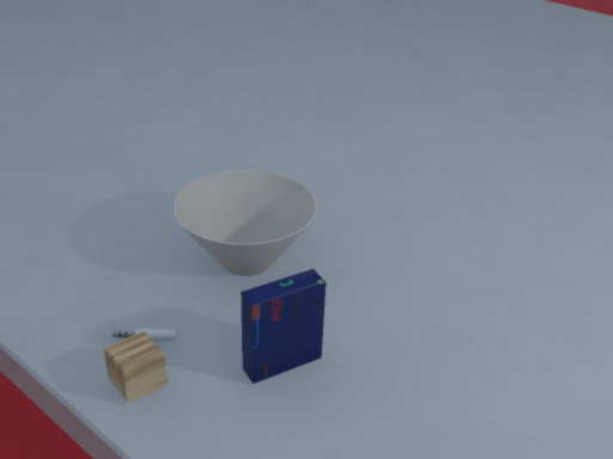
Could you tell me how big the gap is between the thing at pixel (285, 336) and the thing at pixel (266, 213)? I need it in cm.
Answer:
5
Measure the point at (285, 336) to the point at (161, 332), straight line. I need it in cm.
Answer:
8
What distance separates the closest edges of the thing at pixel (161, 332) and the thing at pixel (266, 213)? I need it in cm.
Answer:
6
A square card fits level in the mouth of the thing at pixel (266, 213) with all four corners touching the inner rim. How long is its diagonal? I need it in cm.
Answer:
9
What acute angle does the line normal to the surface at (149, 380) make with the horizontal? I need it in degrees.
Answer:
0
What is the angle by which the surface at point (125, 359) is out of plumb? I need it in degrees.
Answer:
89
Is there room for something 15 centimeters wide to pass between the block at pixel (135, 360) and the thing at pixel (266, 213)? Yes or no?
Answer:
No.
